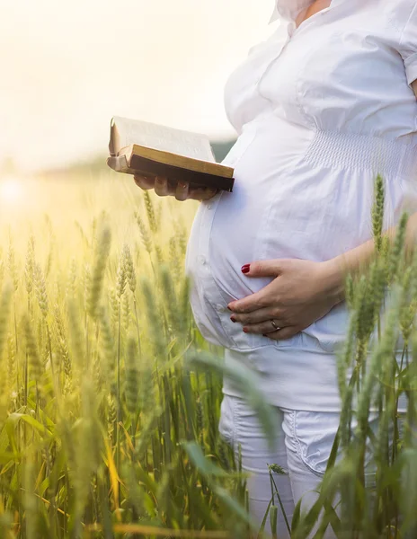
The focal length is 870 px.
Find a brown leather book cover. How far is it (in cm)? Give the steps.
Pixel: (165, 154)
Edge pixels: (110, 136), (232, 175)
Size in pixels = sqrt((232 - 110)^2 + (175 - 136)^2) = 128 px
True size ≈ 18.5 cm
Distance = focal length * true size / size in pixels = 870 * 18.5 / 128 = 125.7 cm
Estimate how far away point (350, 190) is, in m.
1.248
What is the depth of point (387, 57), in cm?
123.8
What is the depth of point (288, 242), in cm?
125.7
